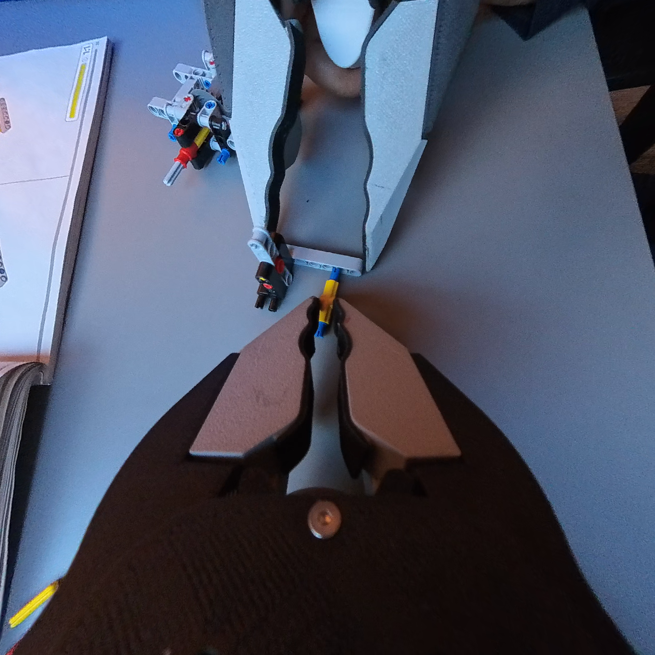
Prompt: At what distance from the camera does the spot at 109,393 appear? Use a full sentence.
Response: Seen from the camera, the spot at 109,393 lies at a depth of 15.4cm.

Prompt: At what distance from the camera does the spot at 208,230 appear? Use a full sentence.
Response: Seen from the camera, the spot at 208,230 lies at a depth of 17.5cm.

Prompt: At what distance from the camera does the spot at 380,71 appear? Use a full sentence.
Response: Seen from the camera, the spot at 380,71 lies at a depth of 10.6cm.

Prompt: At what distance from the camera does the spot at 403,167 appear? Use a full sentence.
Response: Seen from the camera, the spot at 403,167 lies at a depth of 12.1cm.

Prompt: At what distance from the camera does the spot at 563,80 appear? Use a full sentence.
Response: Seen from the camera, the spot at 563,80 lies at a depth of 17.7cm.

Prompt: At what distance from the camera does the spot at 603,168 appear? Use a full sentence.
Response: Seen from the camera, the spot at 603,168 lies at a depth of 16.0cm.

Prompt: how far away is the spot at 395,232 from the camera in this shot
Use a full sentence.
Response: Looking through the camera, the spot at 395,232 is about 16.3cm away.

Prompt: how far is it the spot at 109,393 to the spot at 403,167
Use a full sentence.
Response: The distance from the spot at 109,393 to the spot at 403,167 is 19.2cm.

